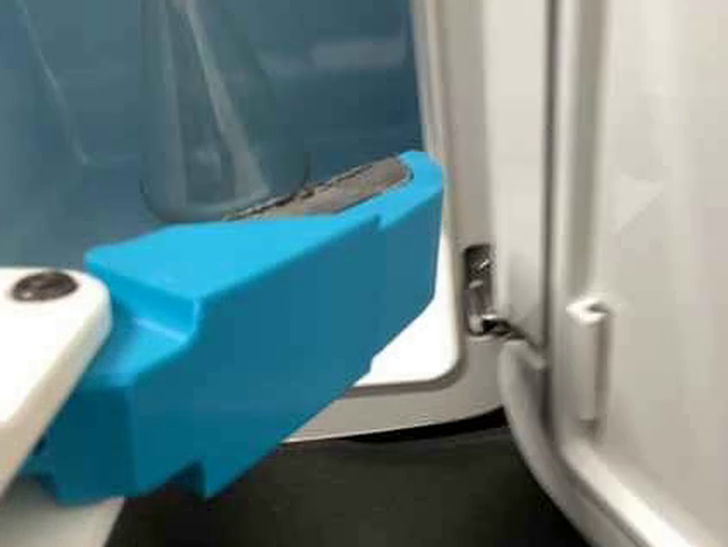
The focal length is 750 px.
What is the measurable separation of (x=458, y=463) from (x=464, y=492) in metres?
0.012

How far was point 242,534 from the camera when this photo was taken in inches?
9.13

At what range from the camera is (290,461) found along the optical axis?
0.253 m

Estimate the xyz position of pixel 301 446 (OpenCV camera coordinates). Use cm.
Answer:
(-2.2, 6.0, 25.8)

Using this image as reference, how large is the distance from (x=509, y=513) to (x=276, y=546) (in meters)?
0.070

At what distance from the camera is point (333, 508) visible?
234 mm

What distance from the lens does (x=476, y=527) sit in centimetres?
21.8

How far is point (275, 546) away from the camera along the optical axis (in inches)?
8.91

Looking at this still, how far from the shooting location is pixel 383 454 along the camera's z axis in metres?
0.248

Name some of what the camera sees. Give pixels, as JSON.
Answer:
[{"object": "hinge", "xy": [482, 292]}]

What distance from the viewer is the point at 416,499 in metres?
0.230

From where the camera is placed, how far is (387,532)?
22.2 cm

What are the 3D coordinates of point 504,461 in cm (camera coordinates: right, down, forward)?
(4.4, 5.9, 23.5)
